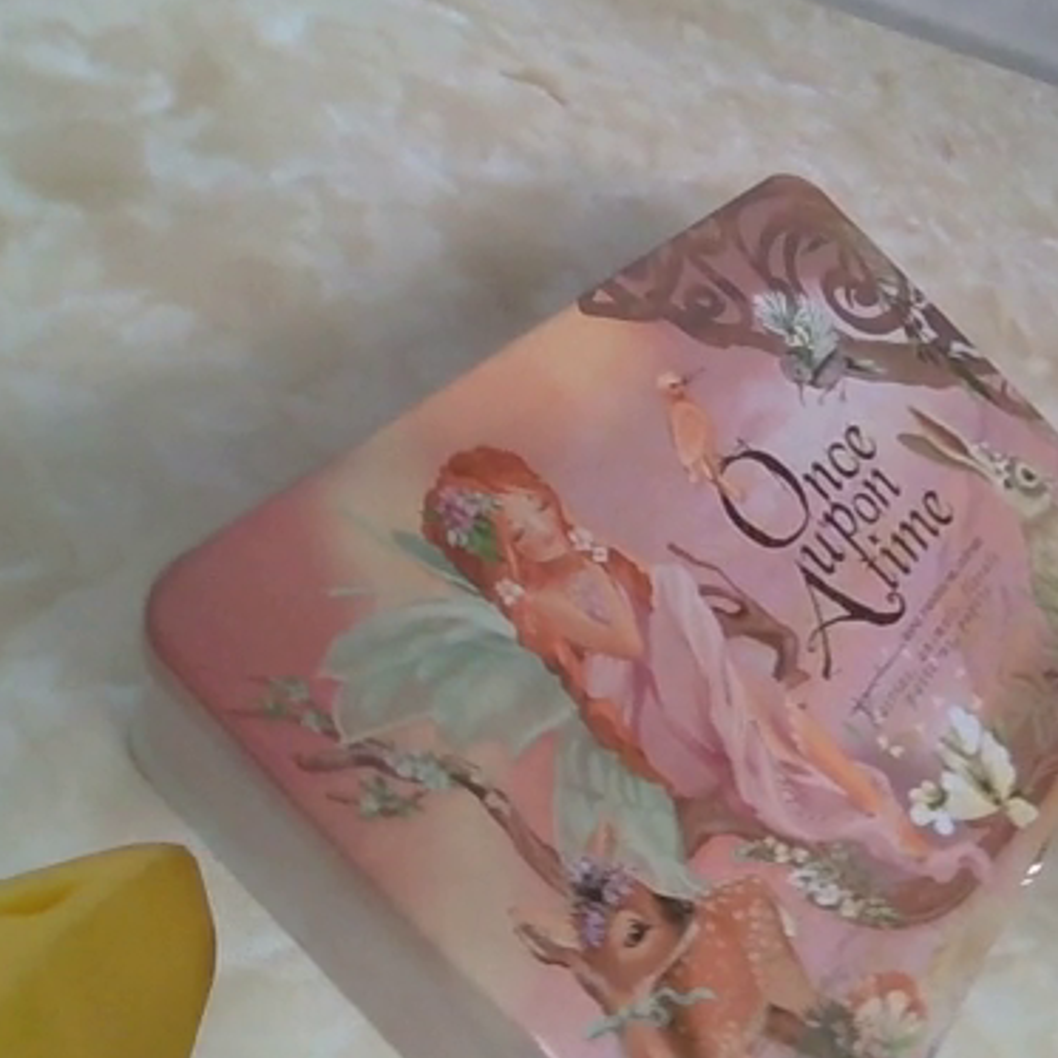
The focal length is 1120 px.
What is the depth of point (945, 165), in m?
0.559
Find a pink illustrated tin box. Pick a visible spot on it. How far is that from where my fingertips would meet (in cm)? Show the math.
Where the fingertips would meet: pixel (685, 910), depth: about 9.4 cm
Pink illustrated tin box: pixel (642, 713), depth: about 23.8 cm
Forward = object depth - fingertip depth = 23.8 - 9.4 = 14.4 cm
Right of the fingertips: about -0.8 cm
Down from the fingertips: about 1.1 cm
Total distance = sqrt(forward^2 + right^2 + down^2) = sqrt(14.4^2 + (-0.8)^2 + 1.1^2) = 14.5 cm
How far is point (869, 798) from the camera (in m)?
0.257
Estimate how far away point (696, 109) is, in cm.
48.6
